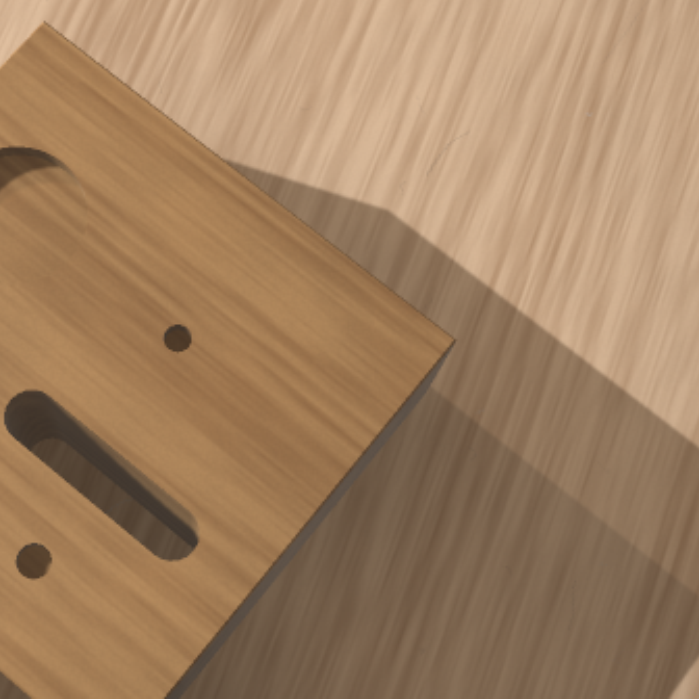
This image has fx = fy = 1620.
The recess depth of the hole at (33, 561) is 0.3cm.
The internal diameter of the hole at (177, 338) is 0.6cm.
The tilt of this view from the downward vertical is 16°.
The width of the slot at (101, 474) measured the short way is 1.1cm.
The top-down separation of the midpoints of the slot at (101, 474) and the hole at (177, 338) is 3.3cm.
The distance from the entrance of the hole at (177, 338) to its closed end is 0.4cm.
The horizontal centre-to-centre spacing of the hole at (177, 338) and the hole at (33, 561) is 5.5cm.
